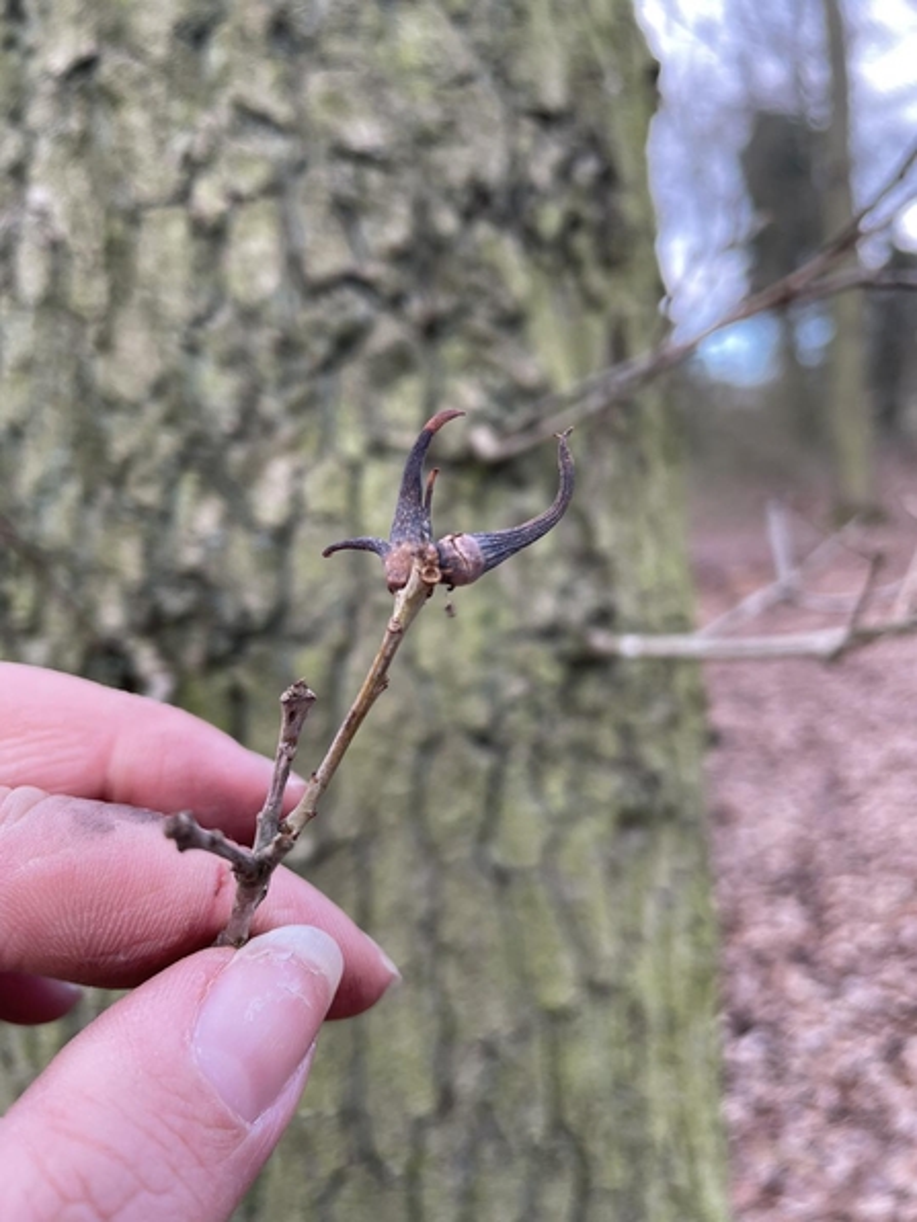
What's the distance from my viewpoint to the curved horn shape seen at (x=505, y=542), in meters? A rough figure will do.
0.12 m
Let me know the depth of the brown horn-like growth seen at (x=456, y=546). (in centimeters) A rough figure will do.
12 cm
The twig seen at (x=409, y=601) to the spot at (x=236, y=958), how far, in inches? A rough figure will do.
3 in
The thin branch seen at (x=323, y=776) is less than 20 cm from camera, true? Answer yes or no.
Yes
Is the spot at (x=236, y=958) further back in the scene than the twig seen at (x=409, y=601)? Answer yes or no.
Yes
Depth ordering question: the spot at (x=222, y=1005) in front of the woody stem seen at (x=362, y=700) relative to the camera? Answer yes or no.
No
